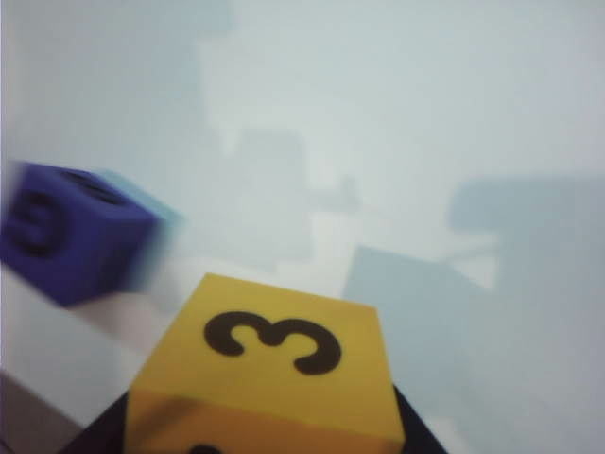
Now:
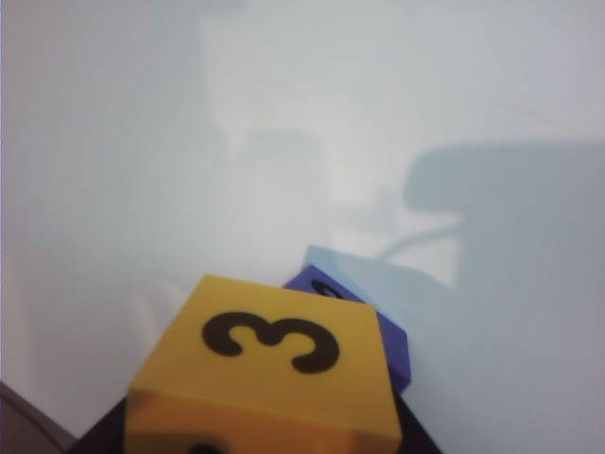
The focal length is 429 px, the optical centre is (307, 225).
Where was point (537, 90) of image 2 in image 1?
[237, 32]
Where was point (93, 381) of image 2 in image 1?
out of view
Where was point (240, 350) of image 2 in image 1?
on the gripper
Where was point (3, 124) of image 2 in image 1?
out of view
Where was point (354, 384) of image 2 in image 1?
moved
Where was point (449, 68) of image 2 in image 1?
[181, 19]
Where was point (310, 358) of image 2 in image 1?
on the gripper
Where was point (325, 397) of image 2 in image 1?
moved
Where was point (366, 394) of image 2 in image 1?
moved
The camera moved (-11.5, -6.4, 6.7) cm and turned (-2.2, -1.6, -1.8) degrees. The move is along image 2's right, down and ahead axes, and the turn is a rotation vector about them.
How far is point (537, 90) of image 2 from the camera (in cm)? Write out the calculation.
Match in image 1: (237, 32)
Lens distortion: small
With the camera's turn undone = (237, 32) rotated by (2.2, 1.6, 1.8) degrees = (255, 11)
Parallax in x = 255 - 537 = -282 px
Pixels from centre = 255 - 307 = -52 px
Depth = (focal length * move right - pixels from centre * move ahead) / parallax = (429 * (-11.5) - (-52) * 6.7) / (-282) = (-4933.5 - (-348.4)) / (-282) = -4585.1 / (-282) = 16.3 cm
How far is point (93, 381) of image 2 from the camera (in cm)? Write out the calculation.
Match in image 1: out of view, so can't triangulate
Depth by eye ~ 21.2 cm
